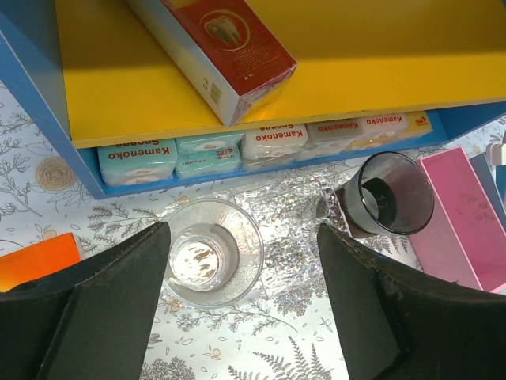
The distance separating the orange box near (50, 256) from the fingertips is 0.229 m.
